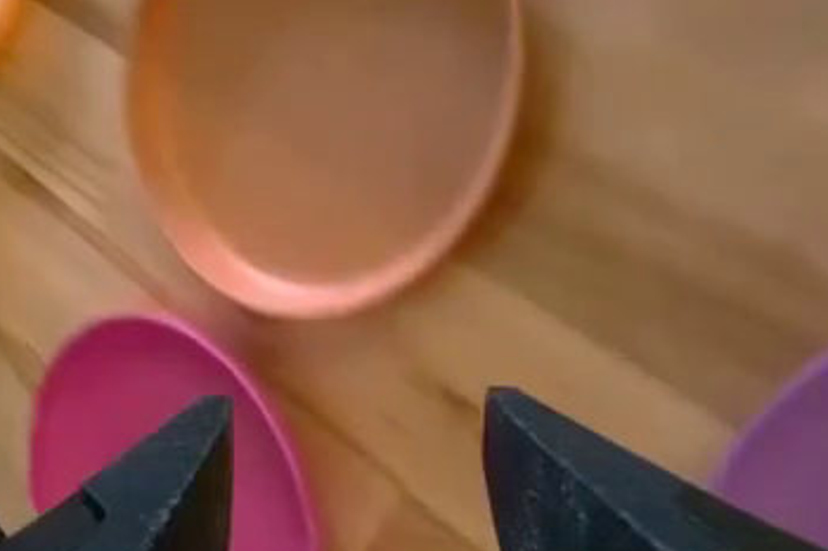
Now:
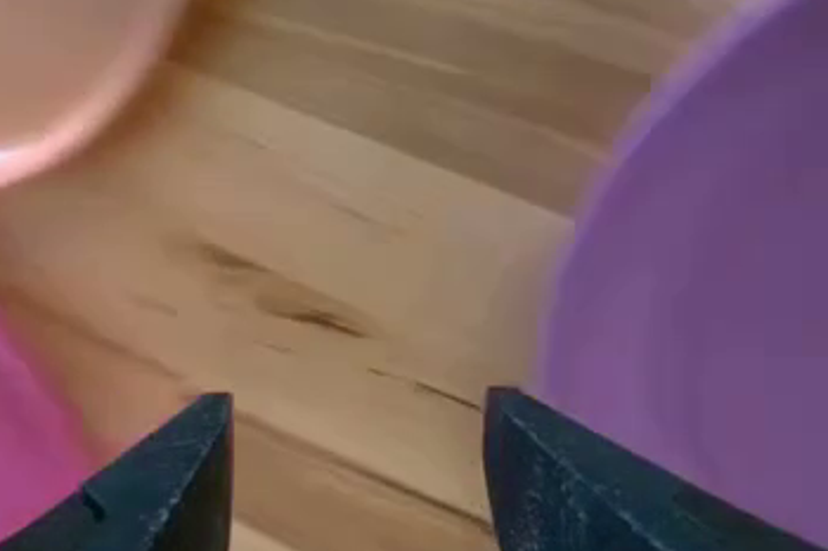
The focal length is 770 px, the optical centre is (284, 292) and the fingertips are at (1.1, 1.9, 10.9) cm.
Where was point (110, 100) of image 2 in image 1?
[404, 273]
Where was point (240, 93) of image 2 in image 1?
[497, 288]
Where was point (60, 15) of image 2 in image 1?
[379, 207]
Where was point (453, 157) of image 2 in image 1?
[649, 365]
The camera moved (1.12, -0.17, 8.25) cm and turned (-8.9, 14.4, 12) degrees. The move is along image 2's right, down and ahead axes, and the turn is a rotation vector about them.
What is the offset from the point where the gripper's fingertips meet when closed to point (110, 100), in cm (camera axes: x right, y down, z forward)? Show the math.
In image 1: (404, 273)
Lens distortion: small
With the camera's turn undone = (404, 273) rotated by (8.9, -14.4, -12) degrees = (191, 148)
Parallax in x = 191 − 110 = 81 px
Pixels from centre = 191 − 284 = -93 px
Depth = (focal length × move right − pixels from centre × move ahead) ÷ parallax = (770 × 1.12 − (-93) × 8.25) ÷ 81 = (862.4 − (-767.25)) ÷ 81 = 1629.65 ÷ 81 = 20.1 cm
Right of the camera = (x − centre x) × depth ÷ focal length = (110 − 284) × 20.1 ÷ 770 = -4.5 cm
Down from the camera = (y − centre y) × depth ÷ focal length = (100 − 292) × 20.1 ÷ 770 = -5.0 cm
From the fingertips = (right, down, depth) − fingertips = (-4.5, -5.0, 20.1) − (1.1, 1.9, 10.9) = (-5.6, -6.9, 9.2) cm
Between the fingers? no
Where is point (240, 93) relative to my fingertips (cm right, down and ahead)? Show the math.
In image 1: (497, 288)
Lens distortion: small
With the camera's turn undone = (497, 288) rotated by (8.9, -14.4, -12) degrees = (283, 146)
Parallax in y = 146 − 93 = 53 px
Pixels from centre = 146 − 292 = -146 px
Depth = (focal length × move down − pixels from centre × move ahead) ÷ parallax = (770 × (-0.17) − (-146) × 8.25) ÷ 53 = (-130.9 − (-1204.5)) ÷ 53 = 1073.6 ÷ 53 = 20.3 cm
Right of the camera = (x − centre x) × depth ÷ focal length = (240 − 284) × 20.3 ÷ 770 = -1.2 cm
Down from the camera = (y − centre y) × depth ÷ focal length = (93 − 292) × 20.3 ÷ 770 = -5.2 cm
From the fingertips = (right, down, depth) − fingertips = (-1.2, -5.2, 20.3) − (1.1, 1.9, 10.9) = (-2.3, -7.1, 9.4) cm
Between the fingers? no
